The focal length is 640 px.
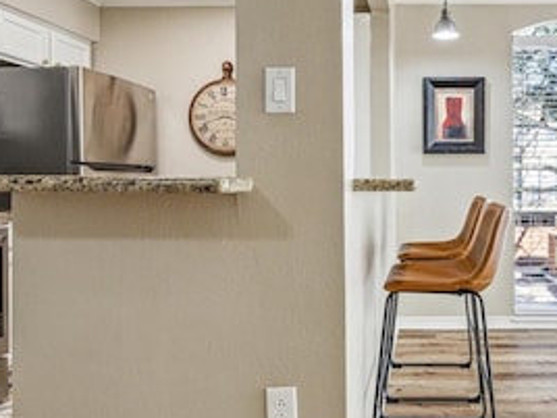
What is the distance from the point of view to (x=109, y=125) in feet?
13.3

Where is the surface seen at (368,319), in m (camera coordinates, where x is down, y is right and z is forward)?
(0.46, 0.39, 2.64)

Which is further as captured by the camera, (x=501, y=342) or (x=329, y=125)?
(x=501, y=342)

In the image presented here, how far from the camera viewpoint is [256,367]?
1.69m

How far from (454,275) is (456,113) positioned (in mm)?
2343

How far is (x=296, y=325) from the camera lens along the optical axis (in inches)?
65.9

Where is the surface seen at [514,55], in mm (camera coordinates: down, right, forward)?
(-1105, 1700, 4359)

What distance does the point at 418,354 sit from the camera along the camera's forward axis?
382cm

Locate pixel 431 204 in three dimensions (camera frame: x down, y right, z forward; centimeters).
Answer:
(-3, 110, 442)

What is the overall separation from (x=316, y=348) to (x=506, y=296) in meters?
3.12

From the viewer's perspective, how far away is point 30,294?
1751 mm

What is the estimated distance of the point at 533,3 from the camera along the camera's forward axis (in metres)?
4.27

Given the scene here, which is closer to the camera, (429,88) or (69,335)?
(69,335)

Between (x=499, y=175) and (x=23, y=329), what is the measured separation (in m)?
3.45

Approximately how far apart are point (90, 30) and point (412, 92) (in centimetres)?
232

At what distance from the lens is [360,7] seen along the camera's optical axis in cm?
403

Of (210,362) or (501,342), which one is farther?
(501,342)

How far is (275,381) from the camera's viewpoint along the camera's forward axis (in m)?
1.68

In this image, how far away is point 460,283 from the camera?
2.15m

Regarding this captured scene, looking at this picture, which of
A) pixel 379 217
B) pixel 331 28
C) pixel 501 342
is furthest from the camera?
pixel 501 342

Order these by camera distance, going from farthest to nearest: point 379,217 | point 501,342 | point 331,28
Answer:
point 501,342
point 379,217
point 331,28

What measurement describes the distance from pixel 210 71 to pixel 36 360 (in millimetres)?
3298

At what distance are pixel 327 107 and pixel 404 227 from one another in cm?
298
